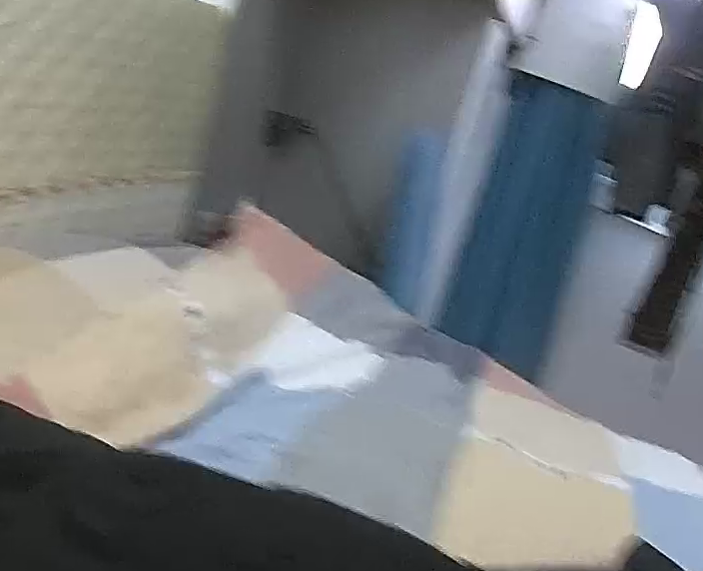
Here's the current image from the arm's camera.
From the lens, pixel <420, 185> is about 113.2 cm away.
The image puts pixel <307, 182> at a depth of 156.2 cm.
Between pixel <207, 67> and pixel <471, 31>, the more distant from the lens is pixel <471, 31>.
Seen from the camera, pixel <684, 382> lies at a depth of 215.9 cm.
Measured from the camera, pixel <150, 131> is 100.3 cm away.
